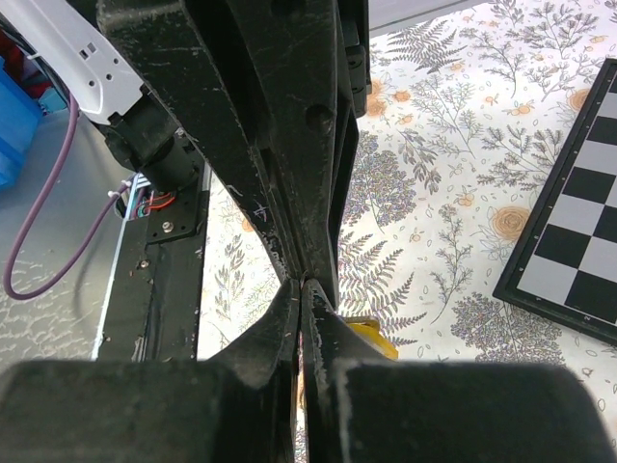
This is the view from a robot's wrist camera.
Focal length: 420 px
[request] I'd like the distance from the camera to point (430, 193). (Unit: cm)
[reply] 45.2 cm
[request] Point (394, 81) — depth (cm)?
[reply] 56.9 cm
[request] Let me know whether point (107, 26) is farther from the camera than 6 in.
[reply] No
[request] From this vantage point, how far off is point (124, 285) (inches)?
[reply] 19.8 in
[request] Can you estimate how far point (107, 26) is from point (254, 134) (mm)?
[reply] 45 mm
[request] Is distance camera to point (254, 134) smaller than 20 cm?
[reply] Yes
